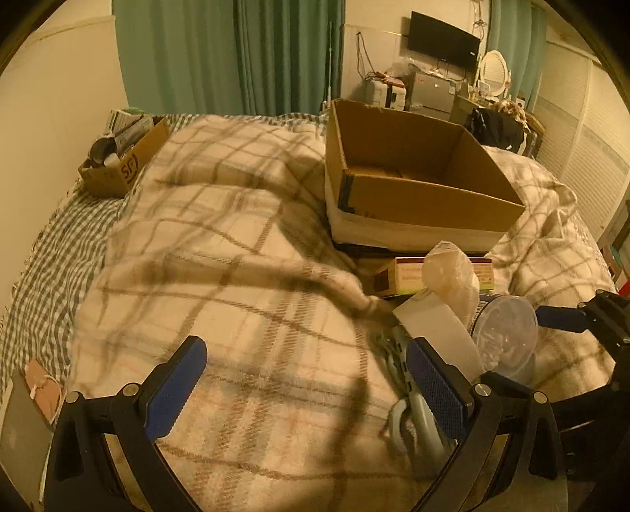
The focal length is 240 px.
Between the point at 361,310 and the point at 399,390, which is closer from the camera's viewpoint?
the point at 399,390

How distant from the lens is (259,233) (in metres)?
0.199

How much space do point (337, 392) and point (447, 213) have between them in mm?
179

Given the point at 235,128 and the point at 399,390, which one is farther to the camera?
the point at 235,128

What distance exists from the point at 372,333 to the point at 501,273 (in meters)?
0.212

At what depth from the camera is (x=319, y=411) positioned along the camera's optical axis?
10.6 centimetres

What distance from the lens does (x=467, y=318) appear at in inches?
5.07

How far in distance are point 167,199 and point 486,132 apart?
1584mm

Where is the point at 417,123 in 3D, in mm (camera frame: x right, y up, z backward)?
(163, 213, -280)

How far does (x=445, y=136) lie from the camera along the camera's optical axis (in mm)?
287

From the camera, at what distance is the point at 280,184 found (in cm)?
26.0

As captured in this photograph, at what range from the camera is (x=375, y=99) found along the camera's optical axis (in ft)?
4.796

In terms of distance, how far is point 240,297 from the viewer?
148 millimetres

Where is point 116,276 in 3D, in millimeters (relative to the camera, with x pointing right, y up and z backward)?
(-150, -6, -150)

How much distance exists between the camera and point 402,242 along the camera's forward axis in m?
0.226

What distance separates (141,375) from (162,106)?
1192 millimetres

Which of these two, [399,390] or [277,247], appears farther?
[277,247]
